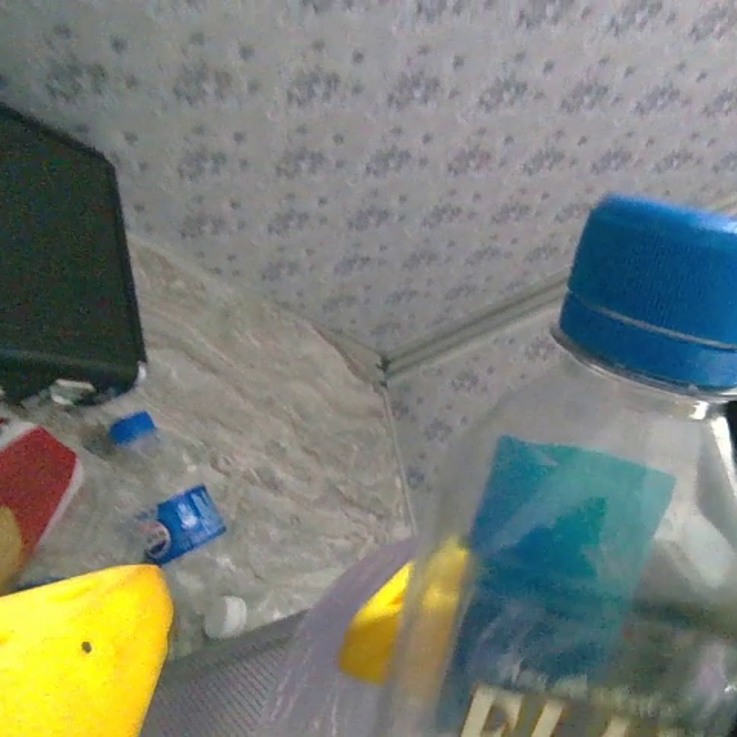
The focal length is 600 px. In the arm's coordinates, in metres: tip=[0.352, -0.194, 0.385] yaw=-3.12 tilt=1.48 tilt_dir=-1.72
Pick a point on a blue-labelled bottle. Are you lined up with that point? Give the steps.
Blue-labelled bottle: pixel (593, 590)
Spot straight below the gripper: (467, 596)
Offset right in the picture ≈ 0.001 m
Offset up in the picture ≈ -0.004 m
Picture right, in the arm's axes = (cos(yaw), sin(yaw)) = (cos(-3.12), sin(-3.12)) = (-1.000, -0.022)
Picture up, in the arm's axes = (-sin(yaw), cos(yaw)) = (0.022, -1.000)
Move = offset right * picture right + offset up * picture up = 0.001 * (-1.000, -0.022) + (-0.004) * (0.022, -1.000) = (-0.001, 0.004) m
New position = tip + move = (0.352, -0.194) + (-0.001, 0.004) = (0.351, -0.190) m
Length of the move = sqrt((-0.001)^2 + 0.004^2) = 0.004 m
Lined up (within 0.02 m)? 0.004 < 0.02, so yes
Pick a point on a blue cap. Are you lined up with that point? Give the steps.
Blue cap: pixel (677, 290)
Spot straight below the gripper: (467, 596)
Offset right in the picture ≈ -0.025 m, ignoring height (the point only appears right of the landing spot because of the viewpoint)
Offset up in the picture ≈ 0.017 m
Picture right, in the arm's axes = (cos(yaw), sin(yaw)) = (cos(-3.12), sin(-3.12)) = (-1.000, -0.022)
Picture up, in the arm's axes = (-sin(yaw), cos(yaw)) = (0.022, -1.000)
Move = offset right * picture right + offset up * picture up = -0.025 * (-1.000, -0.022) + 0.017 * (0.022, -1.000) = (0.025, -0.016) m
New position = tip + move = (0.352, -0.194) + (0.025, -0.016) = (0.377, -0.210) m
Length of the move = sqrt(0.025^2 + (-0.016)^2) = 0.030 m
Lined up (within 0.02 m)? 0.030 >= 0.02, so no
